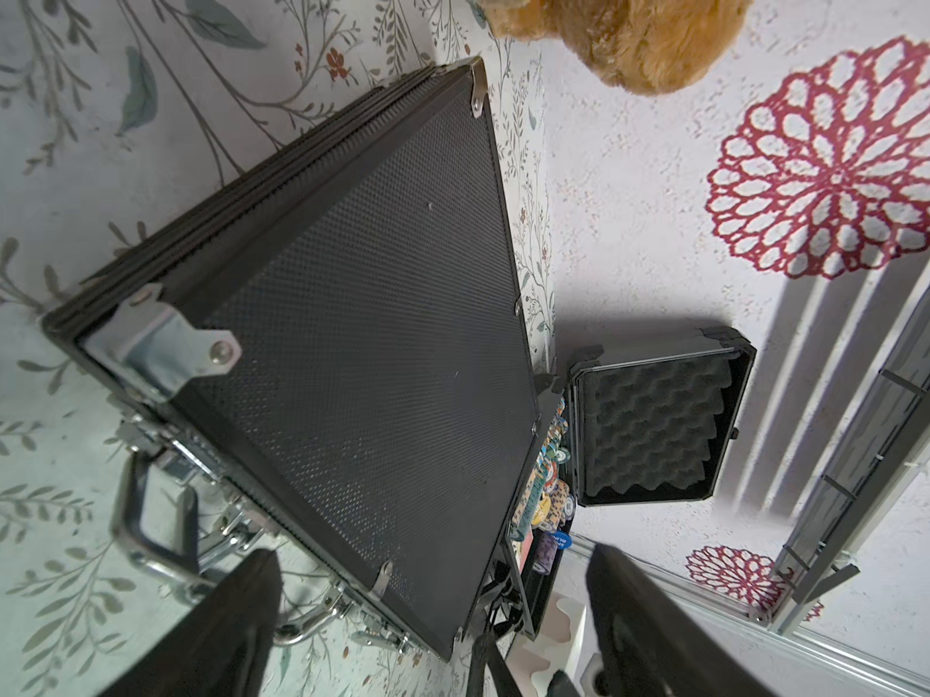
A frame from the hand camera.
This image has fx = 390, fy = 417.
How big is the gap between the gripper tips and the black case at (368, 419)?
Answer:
8.5 cm
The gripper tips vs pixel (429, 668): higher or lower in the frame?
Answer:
higher
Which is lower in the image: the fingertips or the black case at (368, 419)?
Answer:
the fingertips
